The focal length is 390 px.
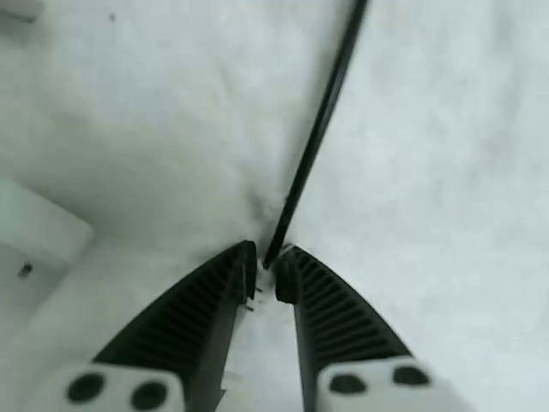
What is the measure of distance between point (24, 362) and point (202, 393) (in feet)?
0.40

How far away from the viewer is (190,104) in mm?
117

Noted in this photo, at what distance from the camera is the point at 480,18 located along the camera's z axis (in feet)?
0.35

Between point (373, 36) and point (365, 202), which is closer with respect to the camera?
point (373, 36)

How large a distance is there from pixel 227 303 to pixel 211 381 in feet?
0.07

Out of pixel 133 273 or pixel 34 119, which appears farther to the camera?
pixel 133 273

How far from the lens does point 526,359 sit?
0.16 metres

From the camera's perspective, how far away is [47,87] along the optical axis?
0.12 m

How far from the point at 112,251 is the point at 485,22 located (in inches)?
5.46

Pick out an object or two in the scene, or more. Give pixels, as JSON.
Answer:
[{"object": "black cord", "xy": [322, 129]}]

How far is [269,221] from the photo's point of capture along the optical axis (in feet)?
0.45

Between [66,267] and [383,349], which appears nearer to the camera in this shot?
[383,349]

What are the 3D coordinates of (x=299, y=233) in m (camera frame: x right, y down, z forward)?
(0.011, 0.012, 0.142)

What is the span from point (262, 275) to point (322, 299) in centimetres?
4.5

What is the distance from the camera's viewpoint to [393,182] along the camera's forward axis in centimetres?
13.2

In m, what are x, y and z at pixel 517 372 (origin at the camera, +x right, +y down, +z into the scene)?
(0.105, 0.073, 0.165)

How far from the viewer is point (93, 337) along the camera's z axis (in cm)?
16.0

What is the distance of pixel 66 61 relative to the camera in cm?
11.2
